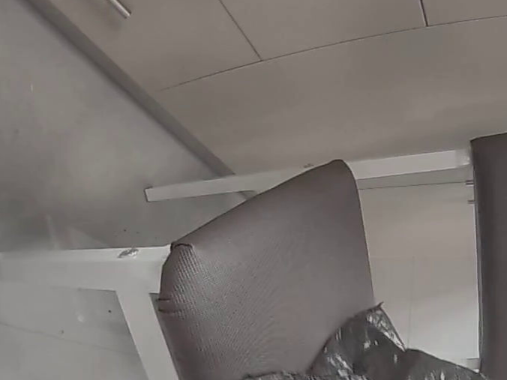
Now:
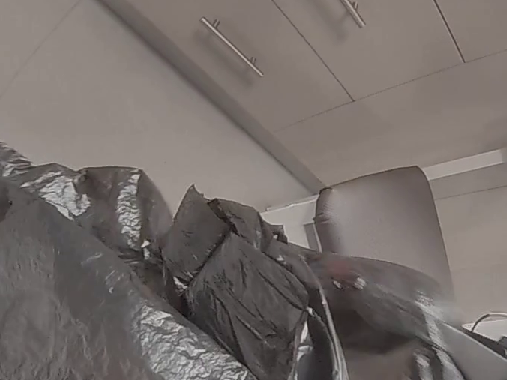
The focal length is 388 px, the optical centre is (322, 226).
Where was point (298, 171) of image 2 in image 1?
[191, 143]
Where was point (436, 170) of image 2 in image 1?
[367, 167]
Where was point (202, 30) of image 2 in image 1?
out of view
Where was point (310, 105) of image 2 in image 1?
[201, 61]
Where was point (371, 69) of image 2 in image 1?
[290, 18]
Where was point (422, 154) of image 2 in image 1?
[347, 139]
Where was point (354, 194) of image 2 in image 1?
[237, 247]
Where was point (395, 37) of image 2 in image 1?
out of view
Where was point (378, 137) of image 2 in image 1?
[292, 111]
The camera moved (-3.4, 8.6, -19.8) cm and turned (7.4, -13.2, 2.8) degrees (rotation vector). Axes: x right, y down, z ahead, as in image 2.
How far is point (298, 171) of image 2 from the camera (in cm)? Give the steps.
In image 1: (191, 143)
Lens distortion: too large to triangulate
Estimated depth ≈ 102.0 cm
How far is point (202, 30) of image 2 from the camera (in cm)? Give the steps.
In image 1: out of view, so can't triangulate
Estimated depth ≈ 63.4 cm
